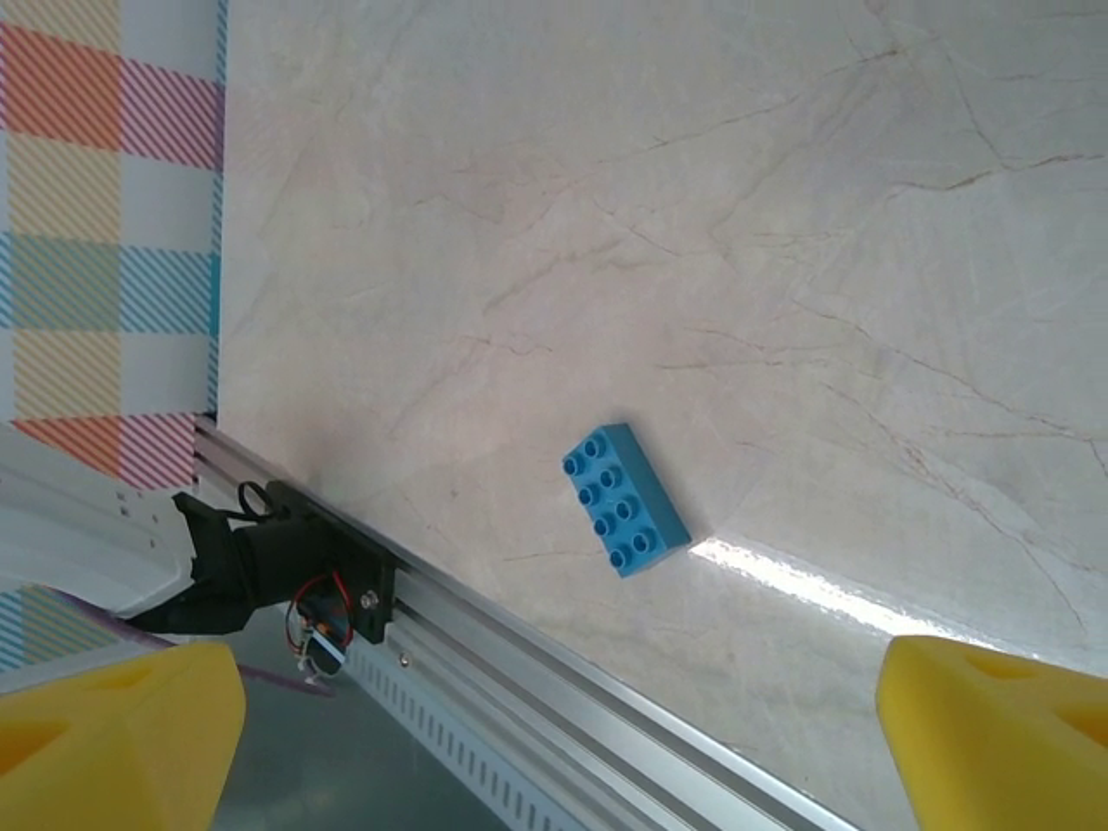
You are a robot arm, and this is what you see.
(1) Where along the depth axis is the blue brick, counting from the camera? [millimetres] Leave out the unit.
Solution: 300
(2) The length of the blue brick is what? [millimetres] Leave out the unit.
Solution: 63
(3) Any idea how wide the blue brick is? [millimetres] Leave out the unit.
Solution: 36
